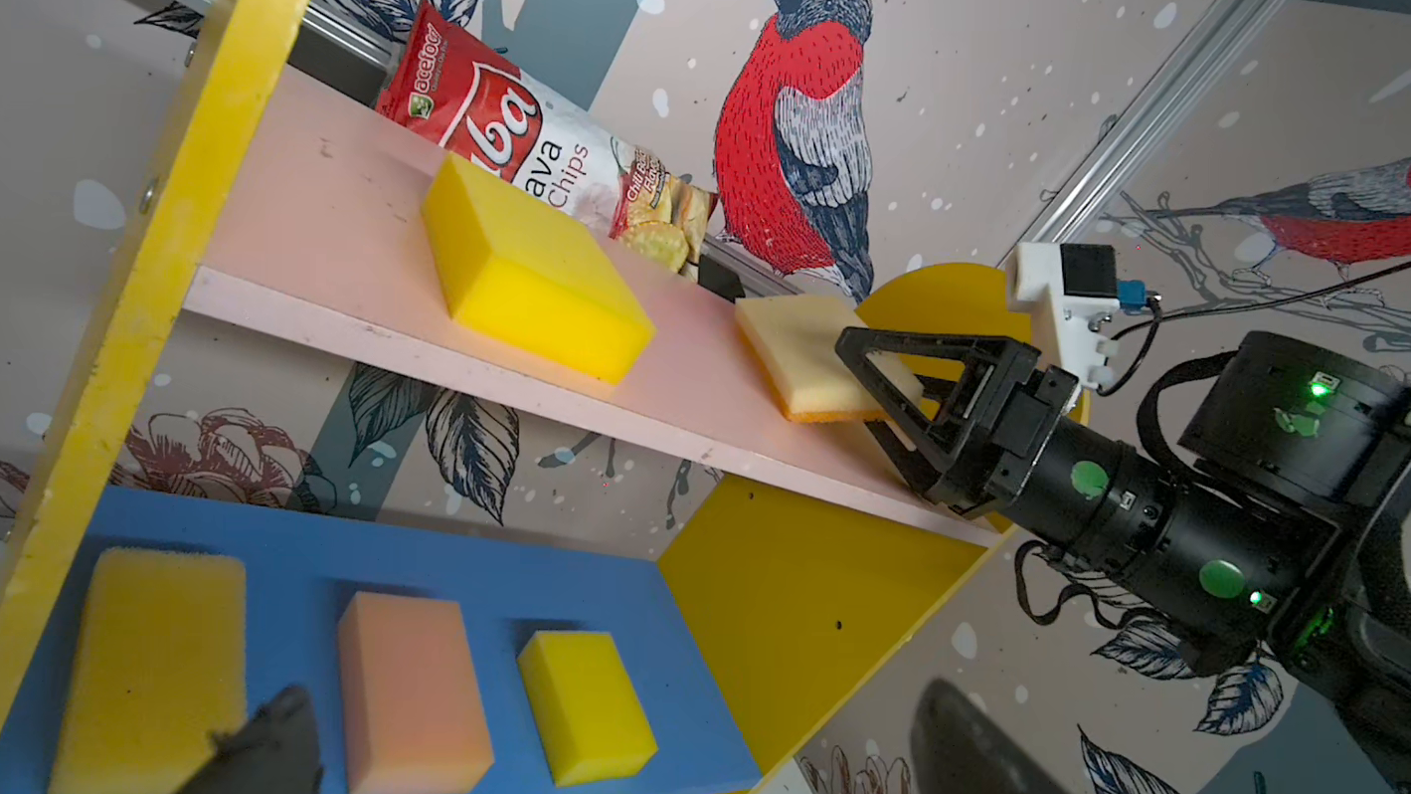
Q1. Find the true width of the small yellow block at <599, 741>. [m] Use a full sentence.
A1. Measured across, the small yellow block at <599, 741> comes to 0.07 m.

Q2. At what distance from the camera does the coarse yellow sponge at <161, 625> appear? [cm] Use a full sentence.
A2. The coarse yellow sponge at <161, 625> sits 33 cm from the camera.

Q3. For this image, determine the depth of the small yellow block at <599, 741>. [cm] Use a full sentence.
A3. Looking through the camera, the small yellow block at <599, 741> is about 43 cm away.

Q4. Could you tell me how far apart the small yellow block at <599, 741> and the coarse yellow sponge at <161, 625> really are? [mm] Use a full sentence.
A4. distance from the small yellow block at <599, 741> to the coarse yellow sponge at <161, 625> is roughly 259 mm

